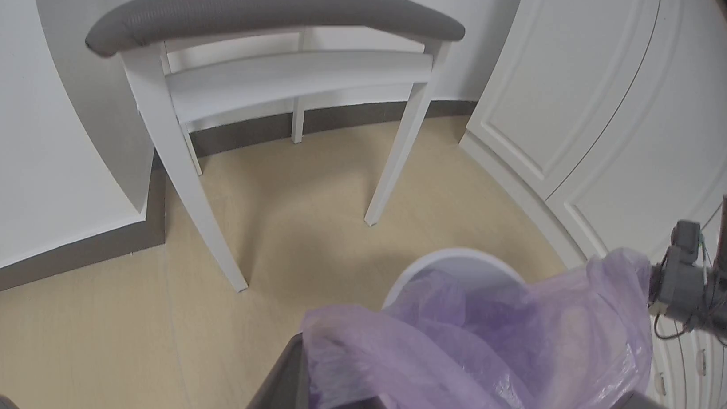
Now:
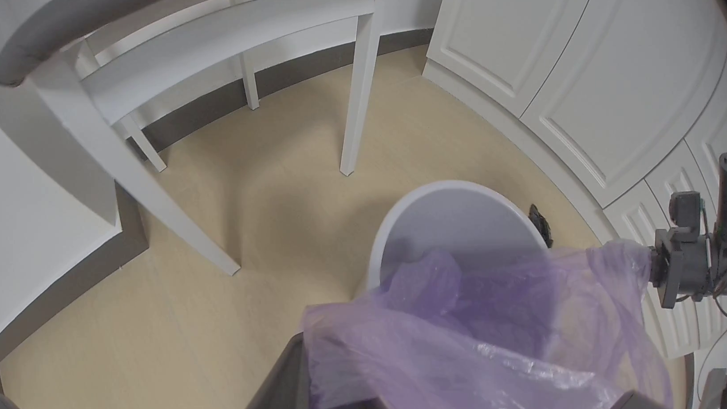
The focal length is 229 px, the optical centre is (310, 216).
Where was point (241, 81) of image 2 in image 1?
[290, 114]
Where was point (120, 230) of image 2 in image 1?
[143, 219]
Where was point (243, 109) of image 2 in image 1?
[286, 140]
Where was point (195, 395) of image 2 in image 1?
[166, 398]
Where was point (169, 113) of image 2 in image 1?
[218, 126]
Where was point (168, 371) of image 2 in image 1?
[147, 366]
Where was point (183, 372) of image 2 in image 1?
[161, 371]
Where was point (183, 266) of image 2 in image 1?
[192, 270]
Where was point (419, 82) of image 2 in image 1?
[454, 151]
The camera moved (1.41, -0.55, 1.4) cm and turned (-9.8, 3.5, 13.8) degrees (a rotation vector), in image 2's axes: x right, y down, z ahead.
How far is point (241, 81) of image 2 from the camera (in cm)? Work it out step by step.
In image 1: (290, 114)
Lens distortion: too large to triangulate
Estimated depth ≈ 59.2 cm
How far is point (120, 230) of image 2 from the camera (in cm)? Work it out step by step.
In image 1: (143, 219)
Lens distortion: too large to triangulate
Estimated depth ≈ 36.6 cm
